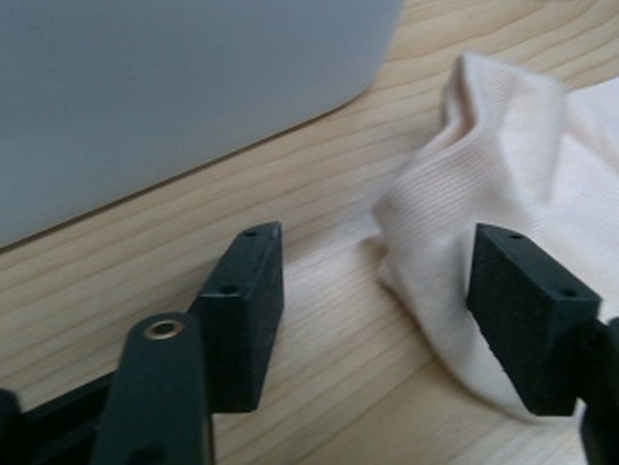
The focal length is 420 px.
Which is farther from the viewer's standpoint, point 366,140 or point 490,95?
point 366,140

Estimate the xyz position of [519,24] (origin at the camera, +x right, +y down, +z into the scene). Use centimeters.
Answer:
(9.9, -9.8, 19.1)

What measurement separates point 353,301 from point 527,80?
2.89 inches

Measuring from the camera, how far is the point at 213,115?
0.113 m

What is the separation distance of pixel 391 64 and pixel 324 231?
8.4 cm

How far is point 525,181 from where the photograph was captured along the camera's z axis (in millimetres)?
108

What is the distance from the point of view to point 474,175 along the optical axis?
9.2 cm

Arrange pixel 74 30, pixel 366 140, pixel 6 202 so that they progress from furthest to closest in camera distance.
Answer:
1. pixel 366 140
2. pixel 6 202
3. pixel 74 30

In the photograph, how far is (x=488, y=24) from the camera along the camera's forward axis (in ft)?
0.617

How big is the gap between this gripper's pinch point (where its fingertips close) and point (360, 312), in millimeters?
14

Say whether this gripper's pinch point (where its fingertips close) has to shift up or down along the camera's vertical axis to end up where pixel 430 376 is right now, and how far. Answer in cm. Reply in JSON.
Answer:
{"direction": "down", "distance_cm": 3.0}

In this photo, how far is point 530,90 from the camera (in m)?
0.105

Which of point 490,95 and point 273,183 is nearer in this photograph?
point 490,95

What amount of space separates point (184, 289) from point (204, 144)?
1.61 inches

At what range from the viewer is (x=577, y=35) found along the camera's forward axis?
7.54 inches

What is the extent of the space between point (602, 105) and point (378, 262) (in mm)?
117

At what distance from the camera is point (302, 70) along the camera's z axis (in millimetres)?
118

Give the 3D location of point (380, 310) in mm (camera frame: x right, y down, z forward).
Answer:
(19, 21, 114)

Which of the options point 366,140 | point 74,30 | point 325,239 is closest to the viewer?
point 74,30

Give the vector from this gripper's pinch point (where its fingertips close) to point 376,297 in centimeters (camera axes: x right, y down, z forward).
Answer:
(0.2, 1.0, 0.3)

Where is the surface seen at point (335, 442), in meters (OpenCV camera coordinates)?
(0.006, 0.049, 0.097)

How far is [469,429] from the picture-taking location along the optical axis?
100 mm

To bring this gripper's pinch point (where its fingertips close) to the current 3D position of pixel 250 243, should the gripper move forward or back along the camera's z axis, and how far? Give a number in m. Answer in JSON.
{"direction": "back", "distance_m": 0.023}

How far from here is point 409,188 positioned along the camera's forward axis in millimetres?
91

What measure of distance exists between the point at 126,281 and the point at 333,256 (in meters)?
0.055

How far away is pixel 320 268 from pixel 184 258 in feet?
0.122

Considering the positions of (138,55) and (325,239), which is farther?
(325,239)
